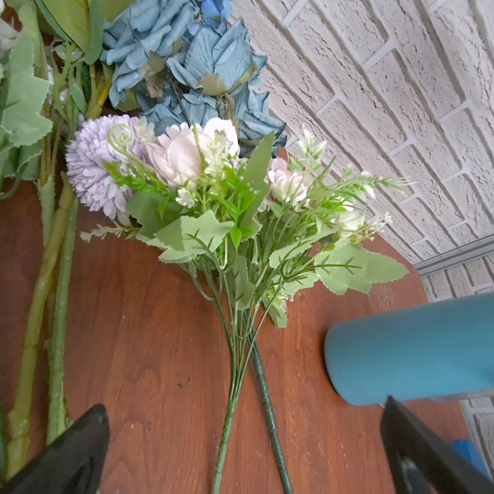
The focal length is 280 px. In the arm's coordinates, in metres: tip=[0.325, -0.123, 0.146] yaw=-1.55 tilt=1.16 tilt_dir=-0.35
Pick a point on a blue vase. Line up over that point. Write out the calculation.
Blue vase: pixel (488, 340)
Where the gripper would land: (110, 432)
Offset right in the image ~ 0.257 m
Offset up in the image ~ 0.064 m
Image right, in the arm's axes = (cos(yaw), sin(yaw)) = (cos(-1.55), sin(-1.55)) = (0.021, -1.000)
Image up, in the arm's axes = (-sin(yaw), cos(yaw)) = (1.000, 0.021)
Move = offset right * image right + offset up * image up = 0.257 * (0.021, -1.000) + 0.064 * (1.000, 0.021) = (0.069, -0.256) m
New position = tip + move = (0.325, -0.123) + (0.069, -0.256) = (0.394, -0.379) m
Length of the move = sqrt(0.069**2 + (-0.256)**2) = 0.265 m
Lined up already (within 0.02 m)? 0.265 >= 0.02, so no
